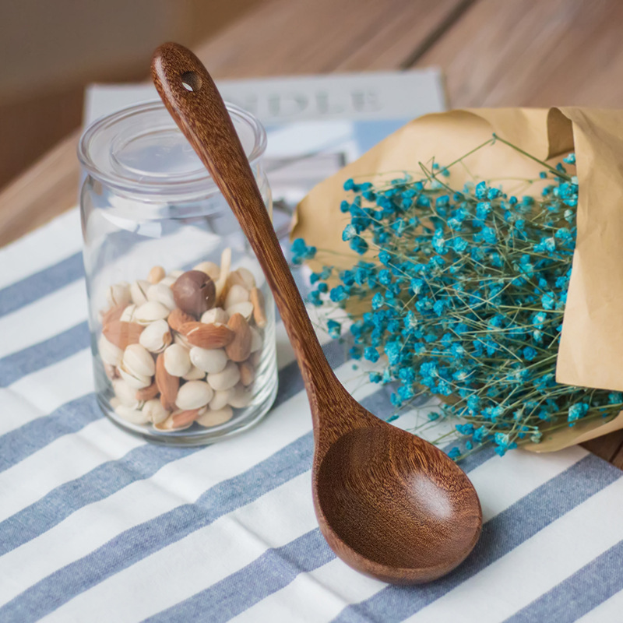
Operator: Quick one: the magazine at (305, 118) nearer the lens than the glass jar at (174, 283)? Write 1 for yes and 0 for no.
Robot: 0
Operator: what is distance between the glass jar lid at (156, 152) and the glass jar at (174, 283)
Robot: 6.6 cm
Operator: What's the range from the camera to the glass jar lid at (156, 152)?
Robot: 55.1 cm
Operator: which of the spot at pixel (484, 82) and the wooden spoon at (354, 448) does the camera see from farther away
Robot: the spot at pixel (484, 82)
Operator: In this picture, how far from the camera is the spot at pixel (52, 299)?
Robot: 65.3 cm
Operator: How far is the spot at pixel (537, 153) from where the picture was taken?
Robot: 58.3 cm
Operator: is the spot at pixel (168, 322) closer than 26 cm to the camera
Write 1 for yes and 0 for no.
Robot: 0
